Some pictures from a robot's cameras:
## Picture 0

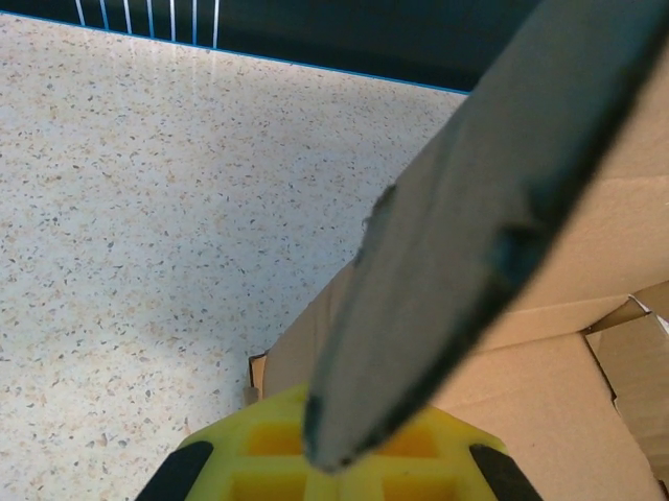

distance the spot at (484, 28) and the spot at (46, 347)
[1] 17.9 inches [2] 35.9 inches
1
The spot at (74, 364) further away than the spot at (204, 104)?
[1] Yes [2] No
2
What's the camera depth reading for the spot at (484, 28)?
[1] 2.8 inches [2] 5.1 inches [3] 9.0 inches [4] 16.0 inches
4
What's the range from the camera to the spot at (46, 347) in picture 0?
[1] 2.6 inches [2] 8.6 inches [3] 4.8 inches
2
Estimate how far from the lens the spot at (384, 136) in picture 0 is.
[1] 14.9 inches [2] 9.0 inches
1
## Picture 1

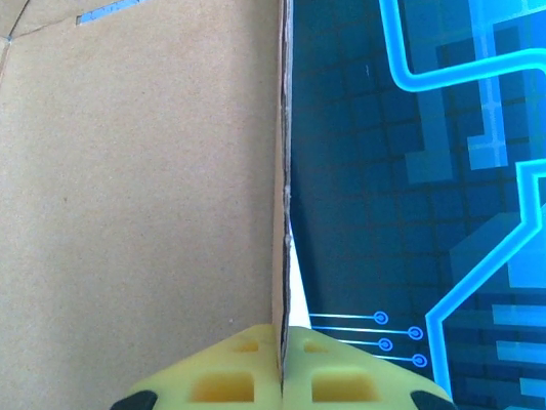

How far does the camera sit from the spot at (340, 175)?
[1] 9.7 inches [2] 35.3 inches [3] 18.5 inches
3
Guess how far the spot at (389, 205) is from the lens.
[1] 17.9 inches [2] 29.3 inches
1
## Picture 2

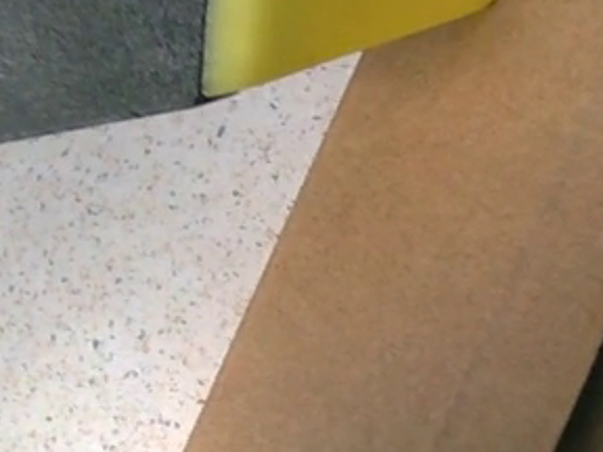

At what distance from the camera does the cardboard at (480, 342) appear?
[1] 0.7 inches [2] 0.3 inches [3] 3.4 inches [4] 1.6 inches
3
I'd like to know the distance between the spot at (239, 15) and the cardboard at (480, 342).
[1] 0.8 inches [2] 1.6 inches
2
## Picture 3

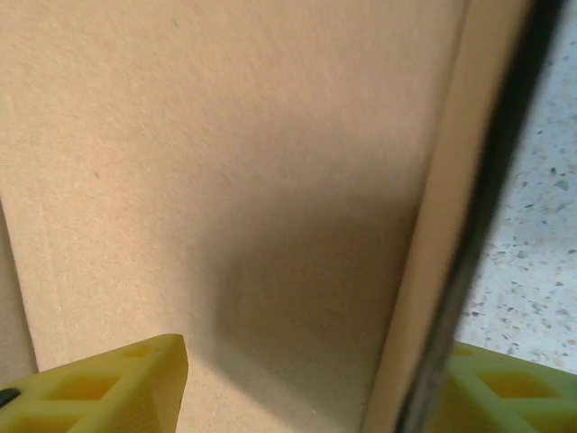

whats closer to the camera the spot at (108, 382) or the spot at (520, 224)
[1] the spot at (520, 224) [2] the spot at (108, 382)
2
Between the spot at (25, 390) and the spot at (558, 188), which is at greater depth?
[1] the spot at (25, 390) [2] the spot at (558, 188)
2
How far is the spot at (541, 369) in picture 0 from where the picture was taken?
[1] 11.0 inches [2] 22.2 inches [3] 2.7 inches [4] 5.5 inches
1
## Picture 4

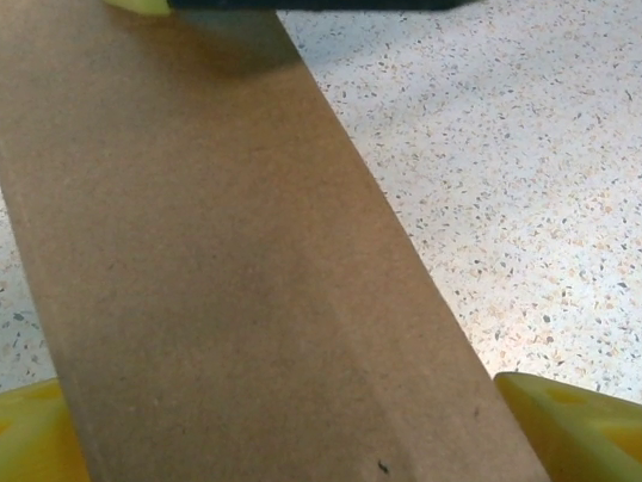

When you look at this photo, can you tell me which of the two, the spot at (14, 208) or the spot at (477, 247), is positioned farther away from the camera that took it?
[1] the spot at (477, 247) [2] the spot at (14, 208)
1
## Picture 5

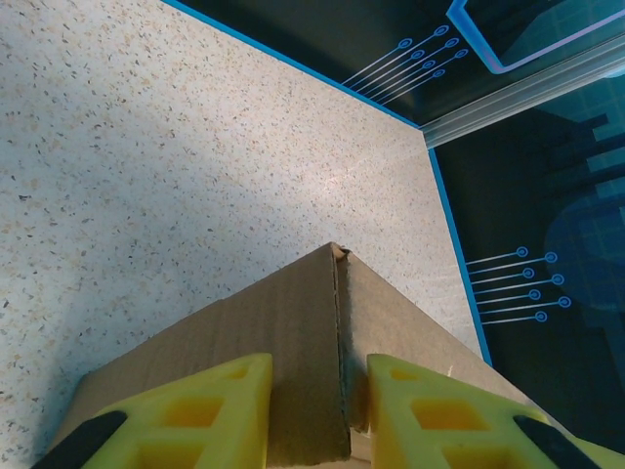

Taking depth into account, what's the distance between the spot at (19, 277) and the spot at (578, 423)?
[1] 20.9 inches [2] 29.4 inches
2
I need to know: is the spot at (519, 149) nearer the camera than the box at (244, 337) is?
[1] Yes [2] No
2
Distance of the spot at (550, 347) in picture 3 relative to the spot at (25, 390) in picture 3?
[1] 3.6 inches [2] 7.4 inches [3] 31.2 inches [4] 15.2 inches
2
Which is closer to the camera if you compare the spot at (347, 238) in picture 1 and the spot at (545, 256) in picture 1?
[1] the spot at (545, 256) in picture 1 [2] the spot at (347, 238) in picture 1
1
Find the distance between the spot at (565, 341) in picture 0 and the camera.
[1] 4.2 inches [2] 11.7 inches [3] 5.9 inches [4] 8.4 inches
2
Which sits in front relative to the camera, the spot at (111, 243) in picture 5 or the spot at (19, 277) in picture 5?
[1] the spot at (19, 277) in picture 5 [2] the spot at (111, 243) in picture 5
1
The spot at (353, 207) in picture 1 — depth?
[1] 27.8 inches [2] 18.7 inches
2
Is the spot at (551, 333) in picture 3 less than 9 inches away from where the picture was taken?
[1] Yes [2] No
1
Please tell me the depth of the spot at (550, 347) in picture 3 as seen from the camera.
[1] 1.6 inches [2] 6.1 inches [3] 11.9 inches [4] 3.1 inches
2
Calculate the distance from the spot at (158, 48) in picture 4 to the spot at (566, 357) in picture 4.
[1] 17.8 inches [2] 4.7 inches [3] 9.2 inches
3
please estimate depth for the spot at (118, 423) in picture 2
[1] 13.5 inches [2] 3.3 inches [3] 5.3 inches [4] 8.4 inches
1
